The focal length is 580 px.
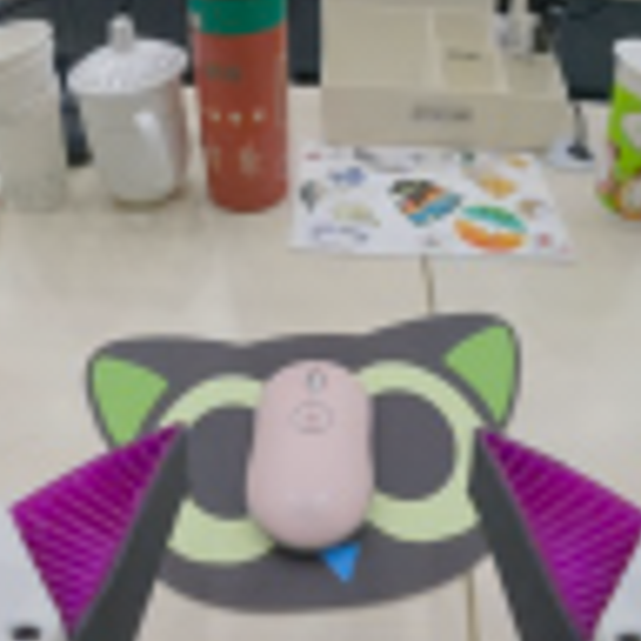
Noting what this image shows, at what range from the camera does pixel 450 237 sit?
0.414m

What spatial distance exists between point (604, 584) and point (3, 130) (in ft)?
1.445

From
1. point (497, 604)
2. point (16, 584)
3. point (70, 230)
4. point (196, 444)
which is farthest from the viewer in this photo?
point (70, 230)

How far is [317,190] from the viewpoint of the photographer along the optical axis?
0.452 meters

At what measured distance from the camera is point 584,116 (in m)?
0.535

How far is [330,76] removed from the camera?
1.550 ft

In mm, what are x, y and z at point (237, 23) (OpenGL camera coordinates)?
(-53, 182, -326)

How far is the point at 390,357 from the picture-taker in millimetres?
340

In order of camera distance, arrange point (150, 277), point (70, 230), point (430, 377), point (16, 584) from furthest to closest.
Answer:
point (70, 230)
point (150, 277)
point (430, 377)
point (16, 584)

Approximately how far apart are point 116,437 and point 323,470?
11.9 cm

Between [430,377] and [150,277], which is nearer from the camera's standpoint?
[430,377]

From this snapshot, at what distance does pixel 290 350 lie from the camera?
344mm

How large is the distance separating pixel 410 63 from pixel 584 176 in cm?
18.7

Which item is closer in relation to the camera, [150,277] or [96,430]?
[96,430]

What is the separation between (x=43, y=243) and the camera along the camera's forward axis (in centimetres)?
40.5

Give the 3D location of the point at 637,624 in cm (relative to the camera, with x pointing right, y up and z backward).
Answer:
(4.8, -5.1, -7.2)

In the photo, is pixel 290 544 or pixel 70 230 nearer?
pixel 290 544

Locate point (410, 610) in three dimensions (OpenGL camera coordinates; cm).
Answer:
(4.0, -13.5, -24.1)

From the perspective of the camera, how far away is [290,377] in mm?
298

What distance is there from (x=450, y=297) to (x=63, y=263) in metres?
0.271

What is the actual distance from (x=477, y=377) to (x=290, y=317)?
0.392 ft

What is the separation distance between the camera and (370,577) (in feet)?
0.827

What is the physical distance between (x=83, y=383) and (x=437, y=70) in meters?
0.385
